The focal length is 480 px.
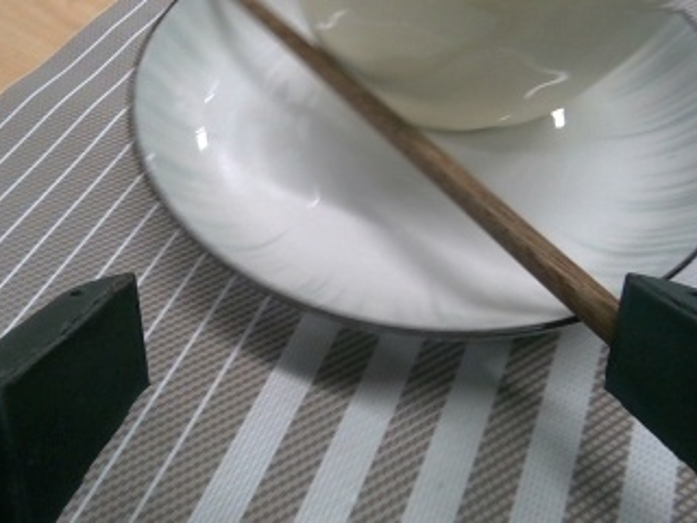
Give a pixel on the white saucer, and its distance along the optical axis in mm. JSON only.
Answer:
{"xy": [242, 164], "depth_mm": 153}

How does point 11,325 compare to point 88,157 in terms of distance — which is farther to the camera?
point 88,157

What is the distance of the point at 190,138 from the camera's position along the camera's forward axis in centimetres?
14.8

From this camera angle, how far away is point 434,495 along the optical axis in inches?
4.49

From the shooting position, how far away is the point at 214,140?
0.506 ft

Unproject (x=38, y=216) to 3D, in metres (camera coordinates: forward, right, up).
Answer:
(0.154, -0.104, 0.015)

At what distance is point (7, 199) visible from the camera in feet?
0.517

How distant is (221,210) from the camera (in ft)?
0.442

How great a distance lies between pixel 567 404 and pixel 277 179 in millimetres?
105

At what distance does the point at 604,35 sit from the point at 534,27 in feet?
0.067

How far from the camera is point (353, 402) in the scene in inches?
4.91

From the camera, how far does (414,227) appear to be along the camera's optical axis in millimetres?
144

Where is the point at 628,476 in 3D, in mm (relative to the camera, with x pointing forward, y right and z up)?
(117, 68, -52)

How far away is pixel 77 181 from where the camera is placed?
16.1 centimetres

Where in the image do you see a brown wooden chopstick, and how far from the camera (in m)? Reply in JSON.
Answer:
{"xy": [449, 181], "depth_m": 0.109}

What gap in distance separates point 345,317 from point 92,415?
0.051 metres

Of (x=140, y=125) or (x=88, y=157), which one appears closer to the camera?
(x=140, y=125)

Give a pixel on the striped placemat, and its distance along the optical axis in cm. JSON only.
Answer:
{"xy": [327, 434], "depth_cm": 12.1}

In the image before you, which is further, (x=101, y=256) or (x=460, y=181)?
(x=101, y=256)

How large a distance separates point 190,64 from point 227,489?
0.134 m
